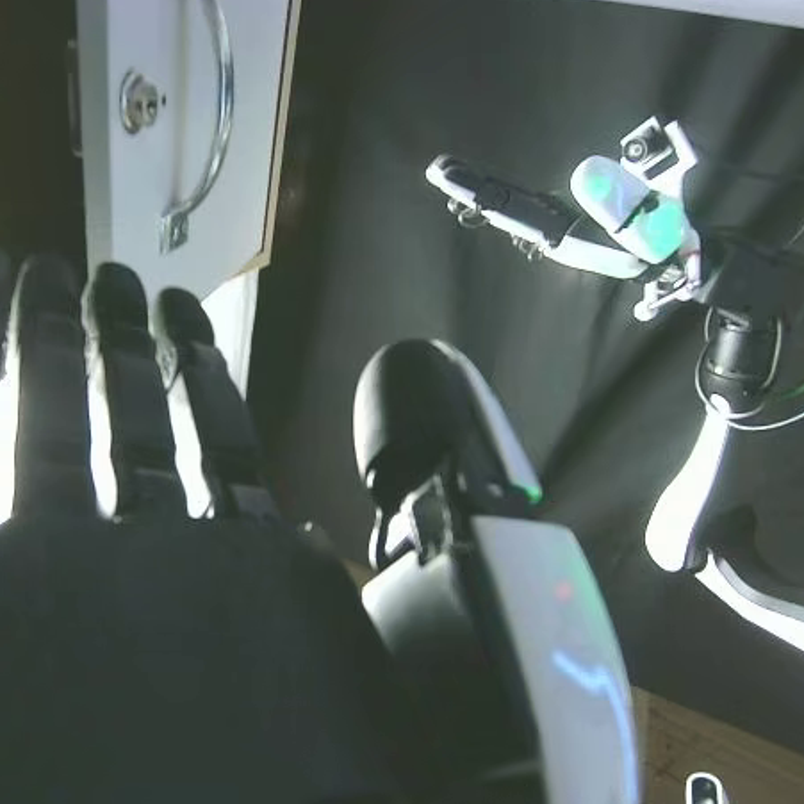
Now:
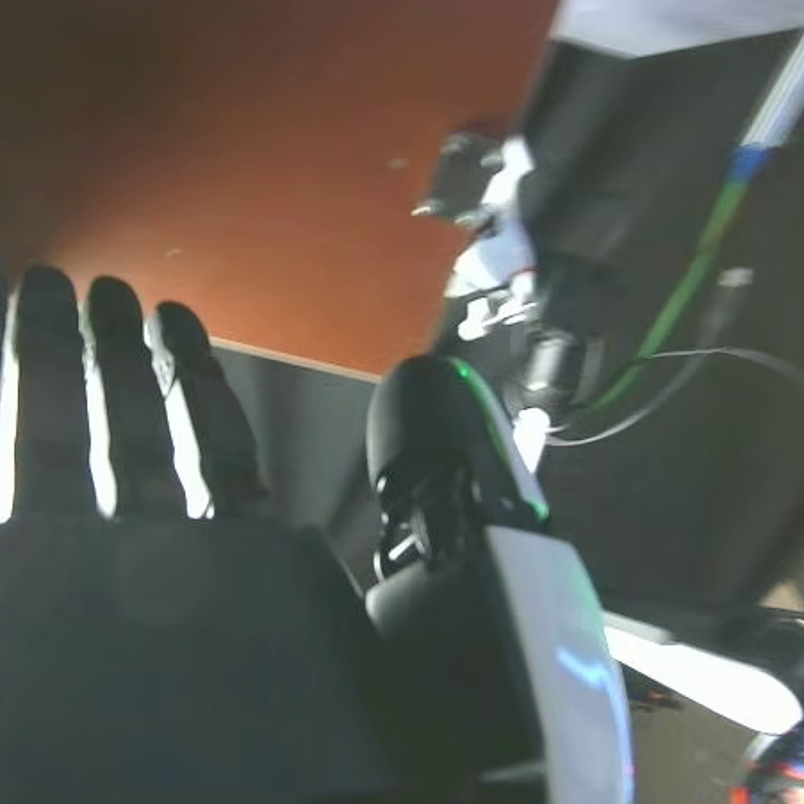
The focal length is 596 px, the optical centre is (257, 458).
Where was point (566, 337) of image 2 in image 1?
[741, 323]
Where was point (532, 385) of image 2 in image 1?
[718, 370]
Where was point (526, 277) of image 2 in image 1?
[695, 258]
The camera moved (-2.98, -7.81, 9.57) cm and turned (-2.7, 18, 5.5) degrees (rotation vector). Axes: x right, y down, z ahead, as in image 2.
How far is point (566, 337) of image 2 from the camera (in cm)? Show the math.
Same point in image 1: (741, 323)
Lens distortion: too large to triangulate
Estimated depth ≈ 52.0 cm
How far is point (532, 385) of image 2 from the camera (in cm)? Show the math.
Same point in image 1: (718, 370)
Lens distortion: too large to triangulate
Estimated depth ≈ 57.3 cm
